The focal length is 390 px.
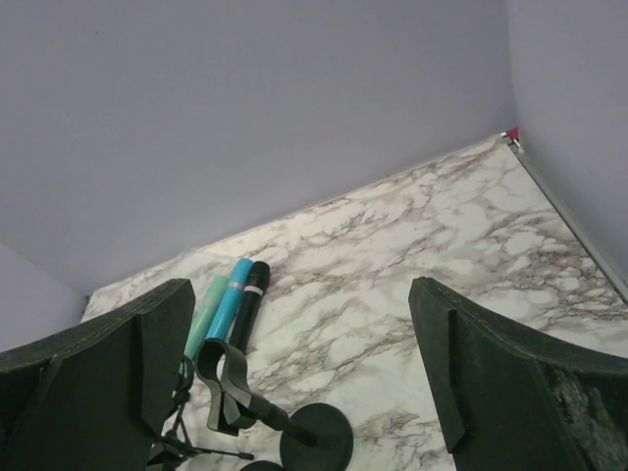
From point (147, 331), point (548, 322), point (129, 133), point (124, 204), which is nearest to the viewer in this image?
point (147, 331)

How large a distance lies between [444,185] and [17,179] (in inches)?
35.29

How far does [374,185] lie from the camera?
85.7 centimetres

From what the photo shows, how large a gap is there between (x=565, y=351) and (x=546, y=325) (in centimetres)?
52.3

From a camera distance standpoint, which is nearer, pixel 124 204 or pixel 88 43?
pixel 88 43

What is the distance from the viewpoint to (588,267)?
0.544 meters

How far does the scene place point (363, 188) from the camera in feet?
2.842

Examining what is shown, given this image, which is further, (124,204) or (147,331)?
(124,204)

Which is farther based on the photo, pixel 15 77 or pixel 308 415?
pixel 15 77

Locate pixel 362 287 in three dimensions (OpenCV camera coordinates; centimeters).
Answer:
(8.2, 9.0, 69.0)

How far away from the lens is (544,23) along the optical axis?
53.7 centimetres

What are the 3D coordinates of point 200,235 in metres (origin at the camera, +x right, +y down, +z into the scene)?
(-0.289, -0.006, 0.959)

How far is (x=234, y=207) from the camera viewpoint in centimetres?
90.2

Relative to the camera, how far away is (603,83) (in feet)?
1.492

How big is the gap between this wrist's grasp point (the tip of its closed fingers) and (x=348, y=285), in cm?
56.5

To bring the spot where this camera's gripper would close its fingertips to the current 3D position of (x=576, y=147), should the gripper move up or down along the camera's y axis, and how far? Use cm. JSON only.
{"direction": "up", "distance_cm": 15.6}

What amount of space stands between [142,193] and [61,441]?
86.9 cm

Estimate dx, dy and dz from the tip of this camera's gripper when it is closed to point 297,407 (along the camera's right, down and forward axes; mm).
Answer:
(-23, 243, 445)

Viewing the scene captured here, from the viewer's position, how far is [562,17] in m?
0.488

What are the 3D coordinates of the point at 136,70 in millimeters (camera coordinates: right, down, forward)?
(-315, -294, 669)

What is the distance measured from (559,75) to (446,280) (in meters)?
0.342

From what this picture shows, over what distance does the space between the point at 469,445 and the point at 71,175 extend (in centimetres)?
92.9

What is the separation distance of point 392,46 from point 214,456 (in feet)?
2.426

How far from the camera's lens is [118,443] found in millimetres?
92

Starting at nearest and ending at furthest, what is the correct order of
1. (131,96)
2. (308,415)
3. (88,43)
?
1. (308,415)
2. (88,43)
3. (131,96)

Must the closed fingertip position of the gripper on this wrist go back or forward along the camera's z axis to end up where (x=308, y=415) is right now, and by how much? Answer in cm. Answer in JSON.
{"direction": "forward", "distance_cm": 41.8}

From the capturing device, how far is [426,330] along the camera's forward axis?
130 millimetres
